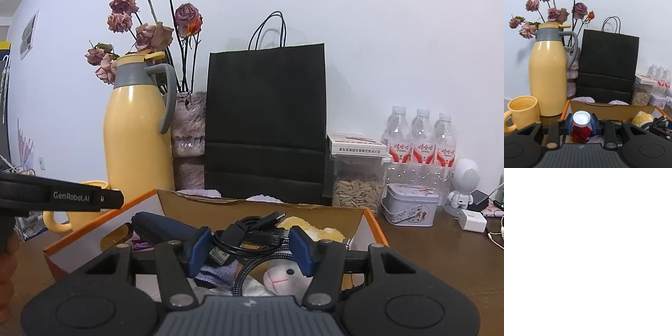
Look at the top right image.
Query: How much distance lies between the white cap at pixel (581, 118) and the orange box at pixel (612, 111), point to point? Reply in plain English.
Result: Taking depth into account, the white cap at pixel (581, 118) and the orange box at pixel (612, 111) are 20.2 centimeters apart.
Query: I need to know which of the orange box at pixel (612, 111) and the white cap at pixel (581, 118) is farther from the camera. Reply in plain English.
Result: When the orange box at pixel (612, 111) and the white cap at pixel (581, 118) are compared by camera distance, the farther is the orange box.
Query: Who's closer to the camera, point (626, 53) or point (529, 40)? Reply in plain English.
Result: Of point (626, 53) and point (529, 40), nearest the camera position is point (626, 53).
Query: the depth at point (523, 56)? Reply in plain English.
Result: The picture puts point (523, 56) at a depth of 53.9 centimeters.
Query: Which is nearer to the camera, would you say: point (613, 83) or point (596, 141)? Reply in plain English.
Result: From the camera's viewpoint, the closer of point (613, 83) and point (596, 141) is point (596, 141).
Query: Which of the two, point (522, 33) or point (614, 11), is further from the camera? Reply in plain English.
Result: Comparing how far point (522, 33) and point (614, 11) are from the camera, the farther is point (614, 11).
